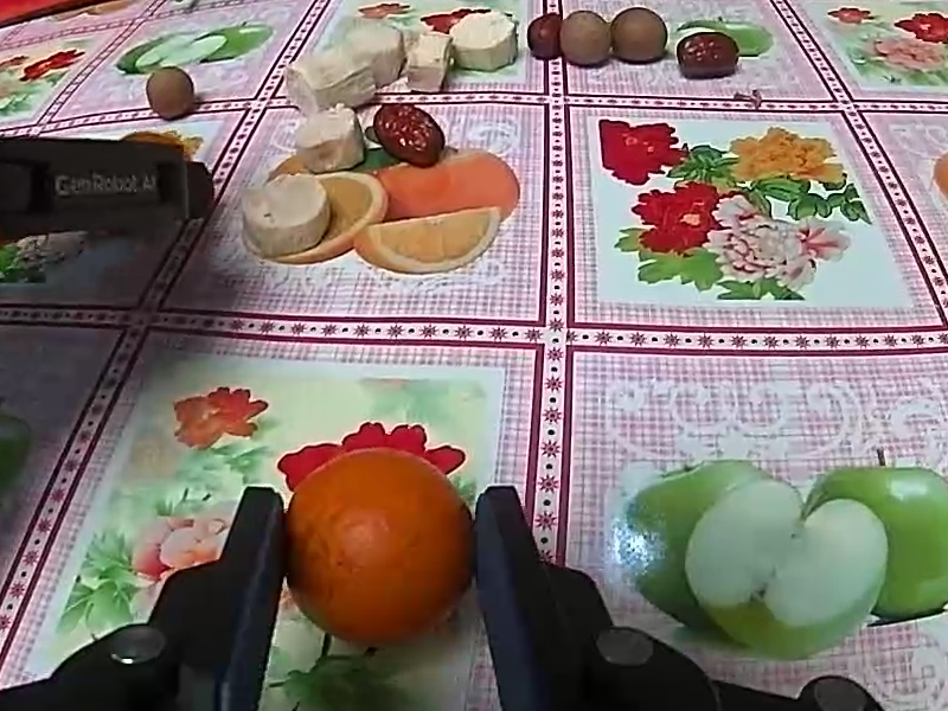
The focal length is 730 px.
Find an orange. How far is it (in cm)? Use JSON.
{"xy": [379, 526], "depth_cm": 10.8}
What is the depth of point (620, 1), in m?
0.326
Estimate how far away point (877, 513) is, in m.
0.134
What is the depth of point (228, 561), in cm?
9.4
